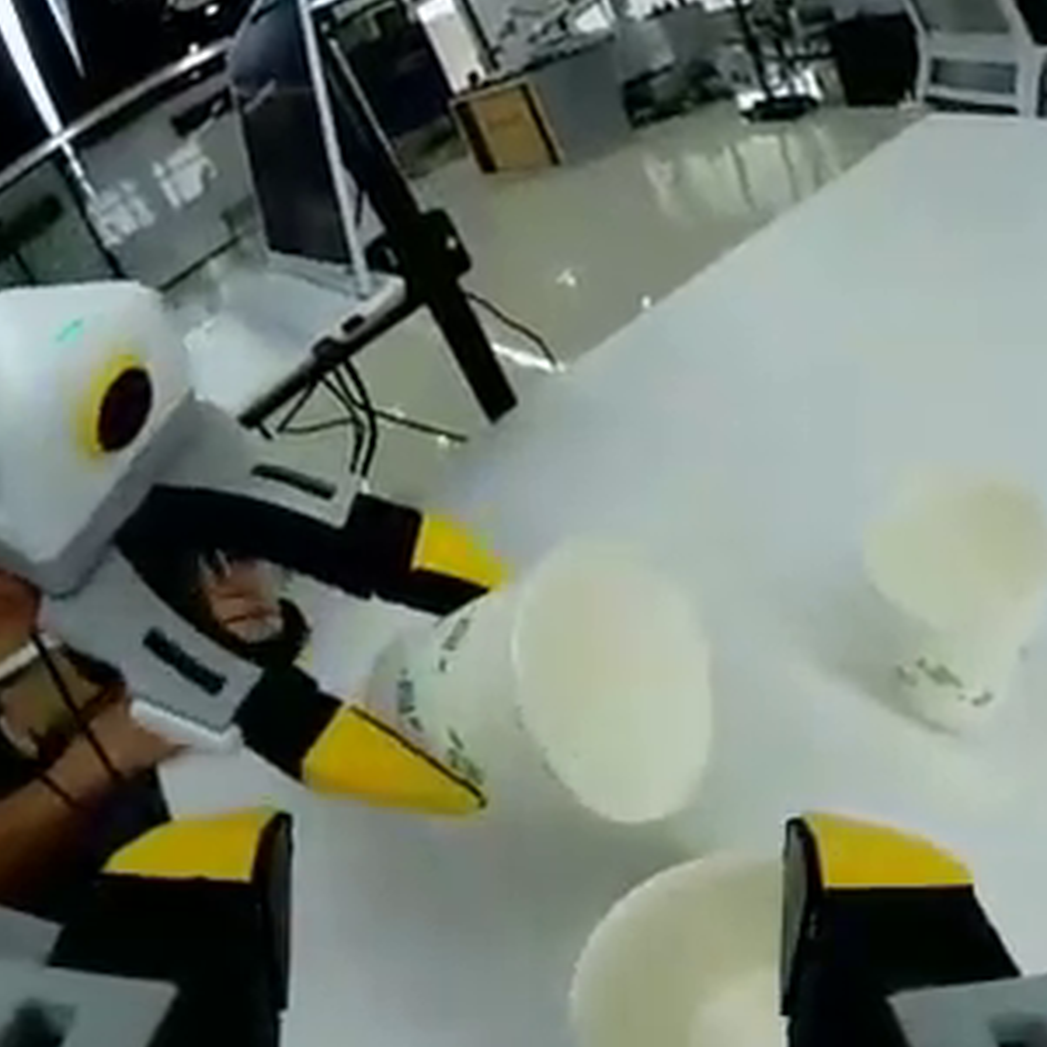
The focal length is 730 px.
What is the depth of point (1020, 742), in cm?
23.2
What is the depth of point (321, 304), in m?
0.513
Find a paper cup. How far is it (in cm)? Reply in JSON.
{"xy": [554, 690], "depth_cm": 15.9}
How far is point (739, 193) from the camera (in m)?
2.966
